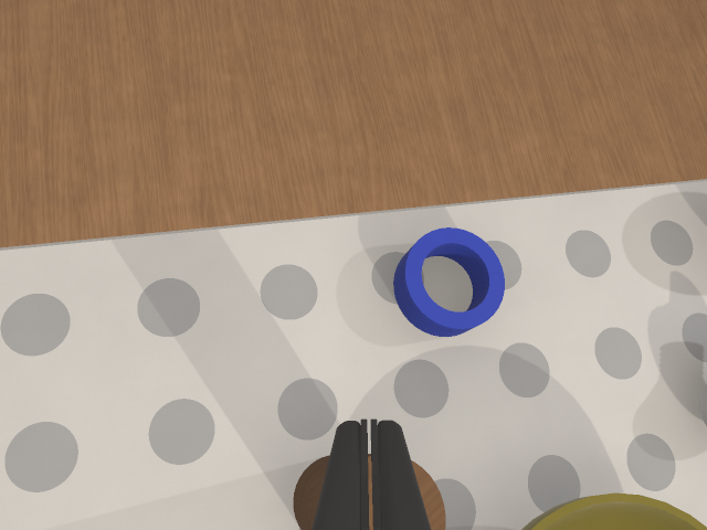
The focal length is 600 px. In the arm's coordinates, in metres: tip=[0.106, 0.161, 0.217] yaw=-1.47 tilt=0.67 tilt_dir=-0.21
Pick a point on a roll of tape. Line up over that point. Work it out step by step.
Roll of tape: pixel (477, 272)
Going straight down, the gripper lands at: (290, 442)
Gap right in the image ≈ 0.085 m
Gap up in the image ≈ 0.075 m
Image right, in the arm's axes = (cos(yaw), sin(yaw)) = (cos(-1.47), sin(-1.47)) = (0.101, -0.995)
Image up, in the arm's axes = (-sin(yaw), cos(yaw)) = (0.995, 0.101)
Move = gap right × image right + gap up × image up = 0.085 × (0.101, -0.995) + 0.075 × (0.995, 0.101) = (0.083, -0.077) m
Goal = tip + move = (0.106, 0.161) + (0.083, -0.077) = (0.189, 0.084) m
Distance to move = √(0.083² + (-0.077)²) = 0.113 m
Lined up before the move (within 0.02 m)? 0.113 ≥ 0.02, so no
